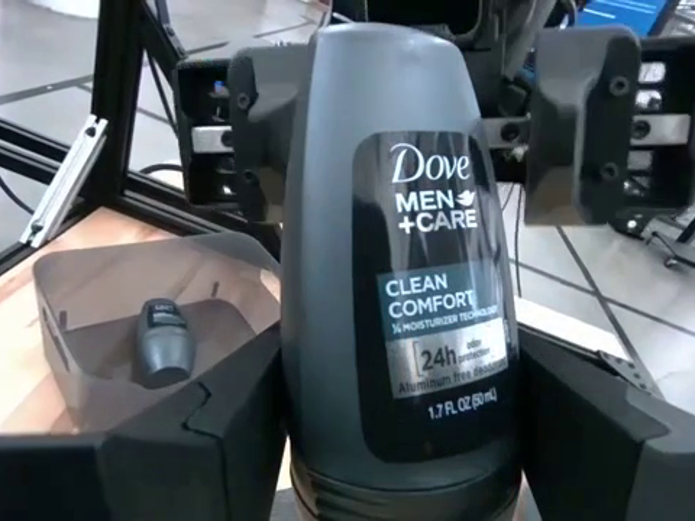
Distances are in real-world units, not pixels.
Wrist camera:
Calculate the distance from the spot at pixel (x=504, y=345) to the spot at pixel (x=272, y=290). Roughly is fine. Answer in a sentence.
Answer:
In the real scene, the spot at pixel (x=504, y=345) and the spot at pixel (x=272, y=290) are separated by 16 inches, point to point.
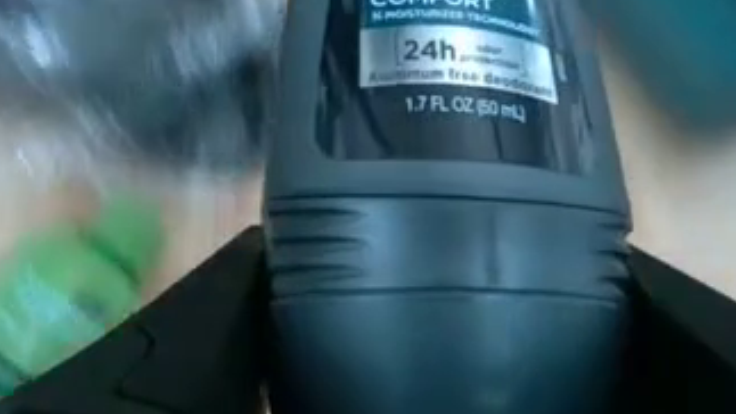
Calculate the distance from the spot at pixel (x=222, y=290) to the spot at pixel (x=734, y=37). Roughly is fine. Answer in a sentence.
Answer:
In the real scene, the spot at pixel (x=222, y=290) and the spot at pixel (x=734, y=37) are separated by 14 inches, point to point.
